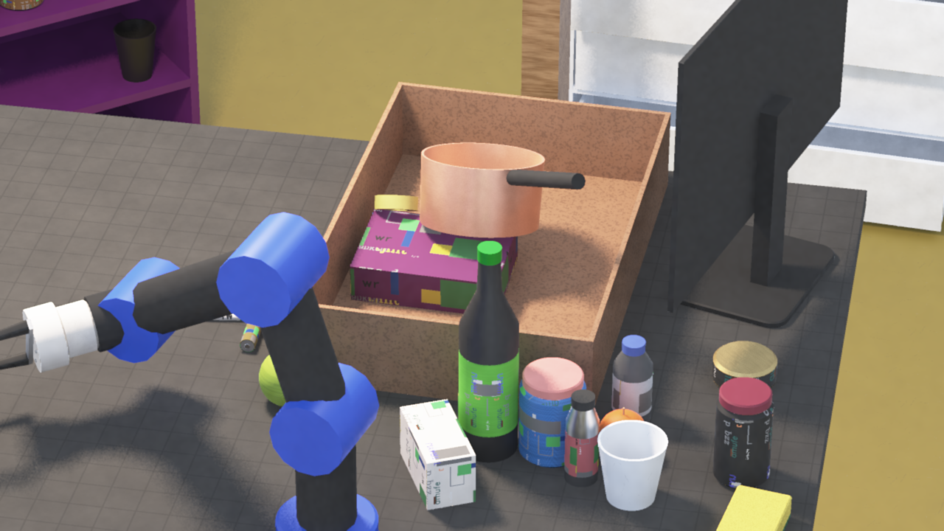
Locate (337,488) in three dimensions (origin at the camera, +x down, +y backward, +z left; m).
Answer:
(0.270, -4.027, 0.163)

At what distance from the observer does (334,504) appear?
13.245 ft

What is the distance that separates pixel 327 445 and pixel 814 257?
0.968 meters

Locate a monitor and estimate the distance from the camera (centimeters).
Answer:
[748, 155], 444.5 centimeters

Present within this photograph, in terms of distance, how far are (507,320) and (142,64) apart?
7.608 ft

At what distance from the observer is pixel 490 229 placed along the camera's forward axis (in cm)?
451.5

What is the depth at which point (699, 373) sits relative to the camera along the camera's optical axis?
441.8 centimetres

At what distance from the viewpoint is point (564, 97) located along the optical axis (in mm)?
6122

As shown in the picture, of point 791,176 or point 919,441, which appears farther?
point 791,176

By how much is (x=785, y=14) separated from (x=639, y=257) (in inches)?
16.08

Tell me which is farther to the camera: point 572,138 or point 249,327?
point 572,138

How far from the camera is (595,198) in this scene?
4786 mm

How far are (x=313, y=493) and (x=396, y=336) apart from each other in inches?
14.28

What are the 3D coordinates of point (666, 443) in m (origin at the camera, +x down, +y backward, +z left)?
(0.221, -4.136, -0.241)

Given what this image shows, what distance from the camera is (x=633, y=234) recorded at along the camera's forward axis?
451.8 cm

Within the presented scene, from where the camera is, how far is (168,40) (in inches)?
252.16

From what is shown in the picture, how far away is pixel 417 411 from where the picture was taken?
13.832ft

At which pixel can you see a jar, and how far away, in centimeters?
(743, 433), 414.7 centimeters

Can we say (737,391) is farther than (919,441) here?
No
